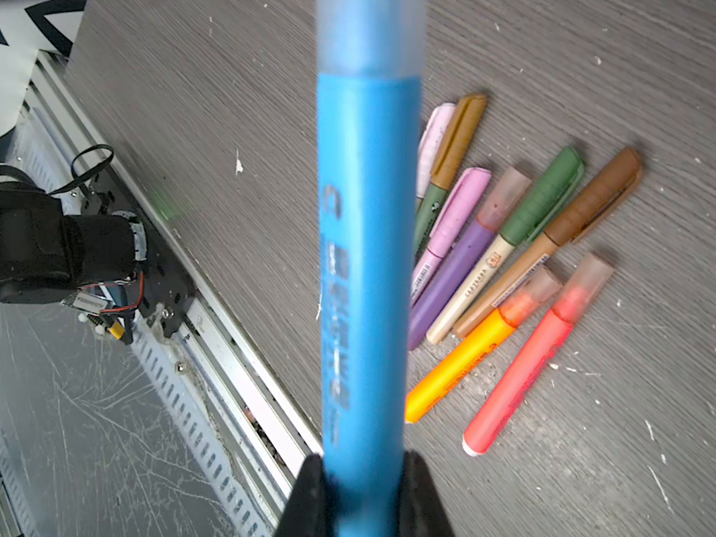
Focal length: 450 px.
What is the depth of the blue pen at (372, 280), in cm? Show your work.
True size: about 1.4 cm
Edges: (320, 279), (410, 281)
Size in pixels = sqrt((410 - 320)^2 + (281 - 279)^2) = 90 px
Distance from the camera = focal length * true size / size in pixels = 450 * 1.4 / 90 = 7.0 cm
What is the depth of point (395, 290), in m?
0.07
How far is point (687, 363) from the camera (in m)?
0.23
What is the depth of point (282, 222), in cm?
37.8
